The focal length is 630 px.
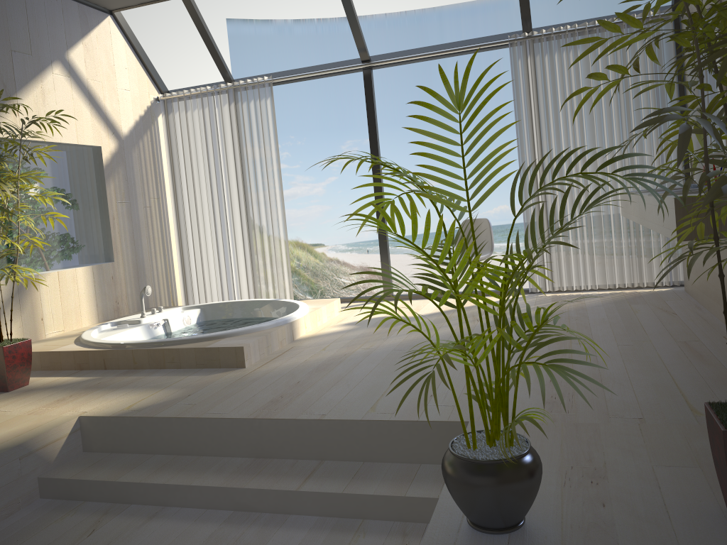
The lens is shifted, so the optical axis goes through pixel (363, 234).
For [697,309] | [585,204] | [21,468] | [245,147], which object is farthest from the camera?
[245,147]

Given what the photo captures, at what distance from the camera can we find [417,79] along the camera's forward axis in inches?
611

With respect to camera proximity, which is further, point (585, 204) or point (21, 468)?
point (21, 468)

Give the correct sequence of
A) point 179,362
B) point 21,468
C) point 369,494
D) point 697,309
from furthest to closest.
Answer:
point 697,309 > point 179,362 > point 21,468 > point 369,494

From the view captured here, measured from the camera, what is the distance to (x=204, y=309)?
5.33 metres

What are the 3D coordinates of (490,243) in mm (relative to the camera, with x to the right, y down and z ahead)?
(983, 69, 4874)

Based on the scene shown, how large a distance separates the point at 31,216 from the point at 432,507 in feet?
12.2

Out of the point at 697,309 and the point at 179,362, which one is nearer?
the point at 179,362

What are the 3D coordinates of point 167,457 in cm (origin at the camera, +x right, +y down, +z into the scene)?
(-87, 99, 279)

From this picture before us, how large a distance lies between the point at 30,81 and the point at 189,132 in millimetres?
1569

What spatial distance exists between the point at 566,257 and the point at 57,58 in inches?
168

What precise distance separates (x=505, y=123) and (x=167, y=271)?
11023 millimetres

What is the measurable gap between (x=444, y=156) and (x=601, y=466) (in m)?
13.9

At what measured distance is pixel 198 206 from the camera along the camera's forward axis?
598cm

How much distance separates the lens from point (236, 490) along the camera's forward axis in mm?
2411

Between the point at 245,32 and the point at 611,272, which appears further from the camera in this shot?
the point at 245,32

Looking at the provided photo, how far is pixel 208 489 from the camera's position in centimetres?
245

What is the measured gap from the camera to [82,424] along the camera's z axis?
2.95 metres

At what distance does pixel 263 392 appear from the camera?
307 centimetres

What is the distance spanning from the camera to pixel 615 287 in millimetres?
4895

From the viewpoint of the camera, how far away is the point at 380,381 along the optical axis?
3060 mm

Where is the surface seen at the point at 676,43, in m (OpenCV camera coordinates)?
(2.36, -1.45, 4.75)

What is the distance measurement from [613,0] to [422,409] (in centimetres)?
1396
